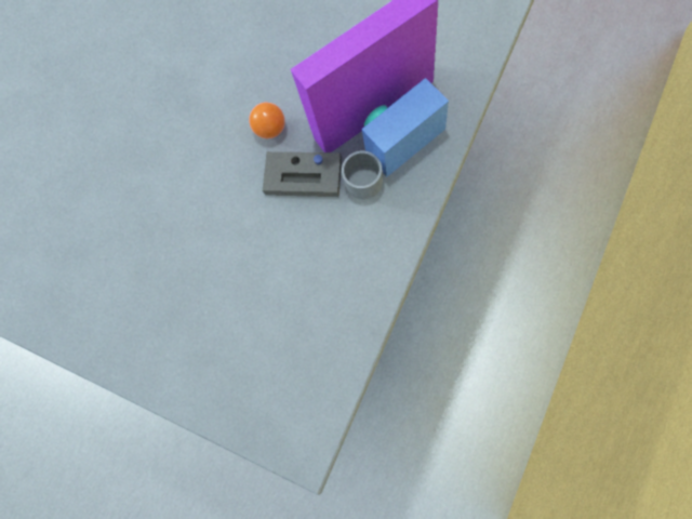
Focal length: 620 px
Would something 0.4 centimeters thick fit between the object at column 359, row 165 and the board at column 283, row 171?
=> yes
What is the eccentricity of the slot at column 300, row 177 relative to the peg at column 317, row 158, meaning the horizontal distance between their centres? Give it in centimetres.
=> approximately 2.9 centimeters
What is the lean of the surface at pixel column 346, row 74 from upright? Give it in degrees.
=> approximately 0°
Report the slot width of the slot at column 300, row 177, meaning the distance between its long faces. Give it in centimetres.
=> approximately 1.2 centimeters
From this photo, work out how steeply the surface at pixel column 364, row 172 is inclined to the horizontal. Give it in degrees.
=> approximately 1°
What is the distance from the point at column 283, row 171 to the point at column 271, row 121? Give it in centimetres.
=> approximately 5.9 centimeters
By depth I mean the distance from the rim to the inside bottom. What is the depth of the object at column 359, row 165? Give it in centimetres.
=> approximately 3.4 centimeters
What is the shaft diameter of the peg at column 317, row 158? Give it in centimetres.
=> approximately 1.0 centimeters
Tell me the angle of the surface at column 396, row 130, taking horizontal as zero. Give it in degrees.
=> approximately 0°
